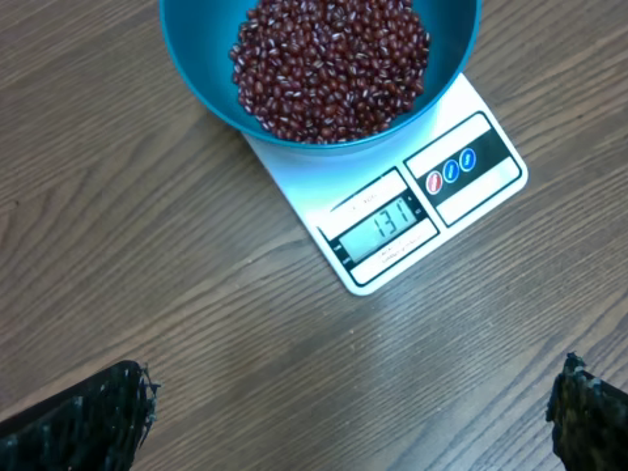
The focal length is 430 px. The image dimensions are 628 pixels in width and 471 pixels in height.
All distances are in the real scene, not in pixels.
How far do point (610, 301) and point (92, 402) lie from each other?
32.4cm

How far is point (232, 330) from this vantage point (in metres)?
0.303

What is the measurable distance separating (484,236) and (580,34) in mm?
178

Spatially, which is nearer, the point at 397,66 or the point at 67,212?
the point at 397,66

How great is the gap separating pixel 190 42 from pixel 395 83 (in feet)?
0.398

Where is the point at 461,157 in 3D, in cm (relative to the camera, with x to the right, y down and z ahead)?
(10.2, -5.4, 28.6)

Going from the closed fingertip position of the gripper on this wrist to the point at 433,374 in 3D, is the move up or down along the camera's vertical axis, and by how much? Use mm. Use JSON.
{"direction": "down", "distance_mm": 63}

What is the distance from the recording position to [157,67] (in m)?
0.335

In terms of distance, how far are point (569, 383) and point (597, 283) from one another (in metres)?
0.249

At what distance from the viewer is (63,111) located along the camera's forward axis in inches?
13.24

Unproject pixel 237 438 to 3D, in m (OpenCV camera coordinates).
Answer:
(-0.051, 0.138, 0.293)

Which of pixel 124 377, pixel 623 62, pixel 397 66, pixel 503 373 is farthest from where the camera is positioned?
pixel 623 62

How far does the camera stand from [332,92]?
0.264 metres

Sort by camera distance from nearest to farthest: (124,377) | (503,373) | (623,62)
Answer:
(124,377) < (503,373) < (623,62)

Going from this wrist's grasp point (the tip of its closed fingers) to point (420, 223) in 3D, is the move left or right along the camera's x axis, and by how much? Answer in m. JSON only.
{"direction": "right", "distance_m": 0.065}

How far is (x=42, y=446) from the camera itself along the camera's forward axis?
70 mm

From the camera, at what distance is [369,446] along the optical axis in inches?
11.22

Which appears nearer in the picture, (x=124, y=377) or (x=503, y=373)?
(x=124, y=377)

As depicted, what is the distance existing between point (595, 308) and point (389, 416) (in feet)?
0.544

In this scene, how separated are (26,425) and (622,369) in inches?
13.37

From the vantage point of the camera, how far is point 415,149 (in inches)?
11.29

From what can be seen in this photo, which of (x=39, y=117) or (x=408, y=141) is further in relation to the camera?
(x=39, y=117)

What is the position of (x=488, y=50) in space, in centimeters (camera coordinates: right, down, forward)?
(13.5, -14.3, 31.4)

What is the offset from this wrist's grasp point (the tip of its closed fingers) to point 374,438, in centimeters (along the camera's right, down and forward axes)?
(3.4, 10.5, 19.1)

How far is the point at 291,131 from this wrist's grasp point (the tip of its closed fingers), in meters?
0.198

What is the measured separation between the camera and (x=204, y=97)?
0.220 m

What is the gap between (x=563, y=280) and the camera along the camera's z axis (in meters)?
0.288
